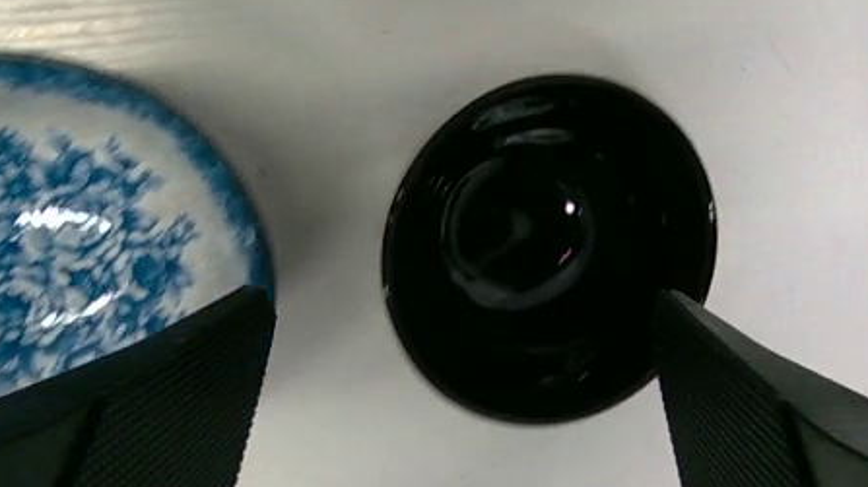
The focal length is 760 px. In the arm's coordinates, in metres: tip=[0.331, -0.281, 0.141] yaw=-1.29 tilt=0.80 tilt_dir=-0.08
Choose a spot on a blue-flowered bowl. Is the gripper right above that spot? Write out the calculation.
Blue-flowered bowl: at (57, 216)
Where the gripper would land: (385, 242)
Gap right in the image ≈ -0.089 m
Gap up in the image ≈ 0.005 m
Image right, in the arm's axes = (cos(yaw), sin(yaw)) = (cos(-1.29), sin(-1.29)) = (0.277, -0.961)
Image up, in the arm's axes = (-sin(yaw), cos(yaw)) = (0.961, 0.277)
Move = gap right · image right + gap up · image up = -0.089 · (0.277, -0.961) + 0.005 · (0.961, 0.277) = (-0.020, 0.087) m
Target = tip + move = (0.331, -0.281) + (-0.020, 0.087) = (0.311, -0.194) m
Length of the move = √((-0.020)² + 0.087²) = 0.089 m
Lined up (within 0.02 m)? 0.089 ≥ 0.02, so no
